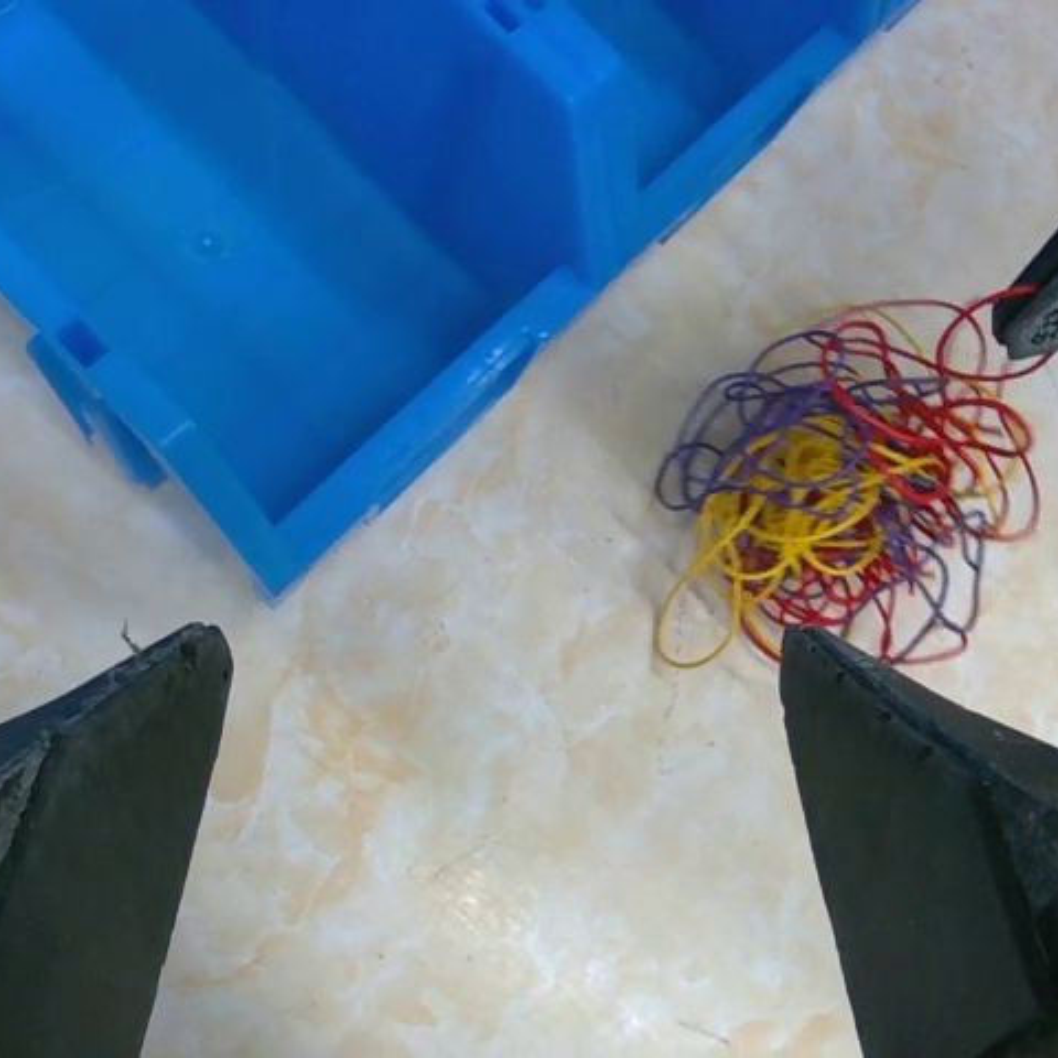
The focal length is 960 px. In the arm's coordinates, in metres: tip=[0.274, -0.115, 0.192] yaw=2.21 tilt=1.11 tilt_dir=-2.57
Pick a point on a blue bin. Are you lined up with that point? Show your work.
Blue bin: pixel (294, 199)
Spot straight below the gripper: (423, 711)
Gap right in the picture ≈ -0.052 m
Gap up in the picture ≈ 0.183 m
Picture right, in the arm's axes = (cos(yaw), sin(yaw)) = (cos(2.21), sin(2.21)) = (-0.597, 0.803)
Picture up, in the arm's axes = (-sin(yaw), cos(yaw)) = (-0.803, -0.597)
Move = gap right × picture right + gap up × picture up = -0.052 × (-0.597, 0.803) + 0.183 × (-0.803, -0.597) = (-0.116, -0.151) m
Target = tip + move = (0.274, -0.115) + (-0.116, -0.151) = (0.158, -0.266) m
Length of the move = √((-0.116)² + (-0.151)²) = 0.190 m
Lined up (within 0.02 m)? 0.190 ≥ 0.02, so no
